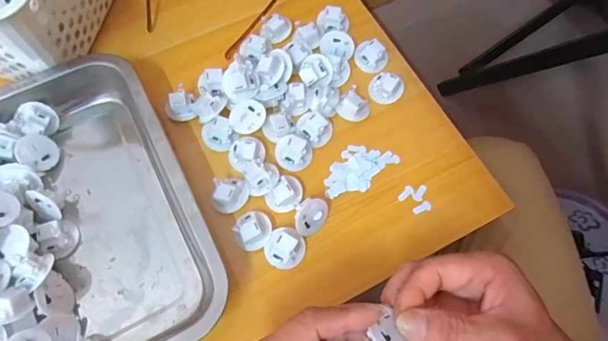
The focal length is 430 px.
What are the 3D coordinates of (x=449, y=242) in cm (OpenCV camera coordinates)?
(12.1, 6.0, 36.0)

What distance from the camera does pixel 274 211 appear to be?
37.0 cm

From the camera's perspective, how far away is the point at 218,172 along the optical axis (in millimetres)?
385

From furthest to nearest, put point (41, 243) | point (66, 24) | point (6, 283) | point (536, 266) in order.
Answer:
point (536, 266) → point (66, 24) → point (41, 243) → point (6, 283)

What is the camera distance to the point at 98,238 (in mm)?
359

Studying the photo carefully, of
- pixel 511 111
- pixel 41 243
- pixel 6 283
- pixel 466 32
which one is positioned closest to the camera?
pixel 6 283

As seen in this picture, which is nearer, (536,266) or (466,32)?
(536,266)

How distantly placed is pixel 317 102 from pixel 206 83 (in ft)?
0.341

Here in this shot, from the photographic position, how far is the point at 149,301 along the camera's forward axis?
0.340 m

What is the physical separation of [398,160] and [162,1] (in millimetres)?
298

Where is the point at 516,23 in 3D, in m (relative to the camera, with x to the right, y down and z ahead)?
(0.580, -0.401, 1.185)

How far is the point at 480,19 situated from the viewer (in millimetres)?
1193

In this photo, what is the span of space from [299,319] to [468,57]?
1.168 metres

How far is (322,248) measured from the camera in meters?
0.358

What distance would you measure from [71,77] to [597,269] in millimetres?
938

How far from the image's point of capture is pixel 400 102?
413 millimetres

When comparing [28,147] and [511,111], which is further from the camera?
[511,111]

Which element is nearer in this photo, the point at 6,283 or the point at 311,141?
the point at 6,283

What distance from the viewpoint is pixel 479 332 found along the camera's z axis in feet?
0.821

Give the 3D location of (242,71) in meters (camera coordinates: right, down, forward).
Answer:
(-0.053, -0.086, 0.377)

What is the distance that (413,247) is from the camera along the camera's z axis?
359 millimetres

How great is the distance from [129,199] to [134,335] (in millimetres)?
111

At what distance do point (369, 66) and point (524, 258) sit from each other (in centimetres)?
23.8
